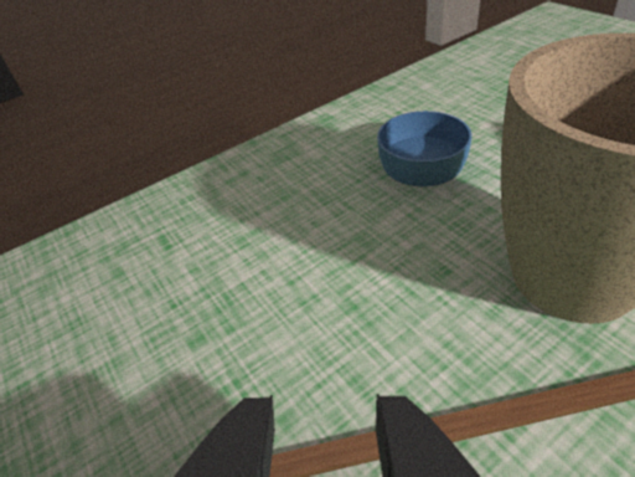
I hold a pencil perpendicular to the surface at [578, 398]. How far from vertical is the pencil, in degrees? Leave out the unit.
0
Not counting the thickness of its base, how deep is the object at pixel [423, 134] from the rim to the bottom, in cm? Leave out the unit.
1.6
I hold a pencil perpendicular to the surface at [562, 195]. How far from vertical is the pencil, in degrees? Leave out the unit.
86
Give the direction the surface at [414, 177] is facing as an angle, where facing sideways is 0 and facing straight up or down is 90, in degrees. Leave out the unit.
10
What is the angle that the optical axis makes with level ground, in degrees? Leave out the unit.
44
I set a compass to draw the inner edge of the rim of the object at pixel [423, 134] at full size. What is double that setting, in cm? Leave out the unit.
5.0
